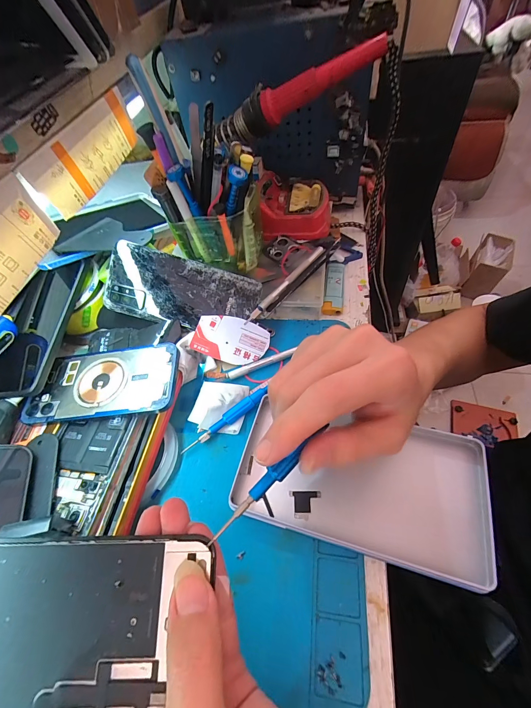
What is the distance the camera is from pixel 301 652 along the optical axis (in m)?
0.188

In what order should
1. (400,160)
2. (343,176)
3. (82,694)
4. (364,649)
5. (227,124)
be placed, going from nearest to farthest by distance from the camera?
(82,694)
(364,649)
(227,124)
(343,176)
(400,160)

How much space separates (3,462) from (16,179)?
0.207 meters

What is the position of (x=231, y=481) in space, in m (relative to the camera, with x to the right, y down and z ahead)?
(-0.028, 0.106, 0.252)

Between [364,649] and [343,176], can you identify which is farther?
[343,176]

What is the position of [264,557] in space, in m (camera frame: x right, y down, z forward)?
(-0.001, 0.146, 0.218)

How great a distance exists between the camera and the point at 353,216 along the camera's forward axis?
18.28 inches

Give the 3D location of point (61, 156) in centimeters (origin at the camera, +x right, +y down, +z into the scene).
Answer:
(-15.5, -15.0, 23.1)

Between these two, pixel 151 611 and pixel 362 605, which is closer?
pixel 151 611

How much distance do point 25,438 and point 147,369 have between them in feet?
0.411

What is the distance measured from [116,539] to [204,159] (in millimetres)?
272

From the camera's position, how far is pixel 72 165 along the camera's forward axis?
0.789 ft

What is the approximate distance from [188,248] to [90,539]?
268 millimetres

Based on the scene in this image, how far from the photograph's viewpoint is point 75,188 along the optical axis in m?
0.243

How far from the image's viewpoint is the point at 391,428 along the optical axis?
176mm

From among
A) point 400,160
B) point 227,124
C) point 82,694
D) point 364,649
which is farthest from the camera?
point 400,160

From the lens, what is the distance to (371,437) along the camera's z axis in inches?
6.67

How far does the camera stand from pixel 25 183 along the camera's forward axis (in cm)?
20.8

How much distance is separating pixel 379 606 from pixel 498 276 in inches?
61.05

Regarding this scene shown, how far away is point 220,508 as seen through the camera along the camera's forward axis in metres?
0.239

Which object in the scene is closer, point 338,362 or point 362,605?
point 338,362

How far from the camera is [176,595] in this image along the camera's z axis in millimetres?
138

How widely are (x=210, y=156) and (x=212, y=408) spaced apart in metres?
0.211
